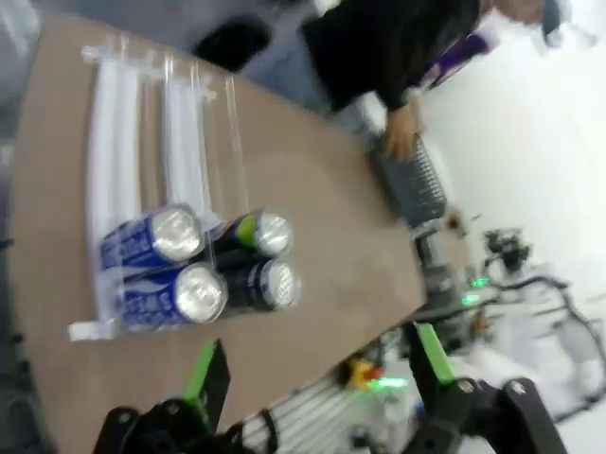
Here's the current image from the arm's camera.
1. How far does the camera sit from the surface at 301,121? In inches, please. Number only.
31.3
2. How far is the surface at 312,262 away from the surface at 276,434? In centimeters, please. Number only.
37.8
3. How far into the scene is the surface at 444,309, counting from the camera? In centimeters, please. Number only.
268.2
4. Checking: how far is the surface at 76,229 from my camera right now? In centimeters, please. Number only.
31.6
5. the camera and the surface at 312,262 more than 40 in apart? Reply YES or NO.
NO
